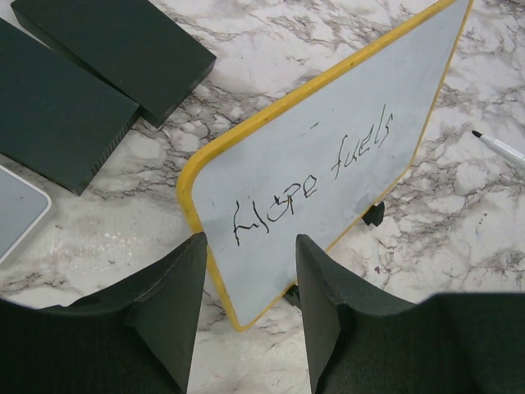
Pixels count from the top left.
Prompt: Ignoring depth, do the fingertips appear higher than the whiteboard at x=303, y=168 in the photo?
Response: No

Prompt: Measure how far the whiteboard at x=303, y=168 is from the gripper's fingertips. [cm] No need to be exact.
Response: 8 centimetres

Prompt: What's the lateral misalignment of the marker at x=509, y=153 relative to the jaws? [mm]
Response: Right by 176 millimetres

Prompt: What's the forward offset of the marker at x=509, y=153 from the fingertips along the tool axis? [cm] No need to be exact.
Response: 8 centimetres

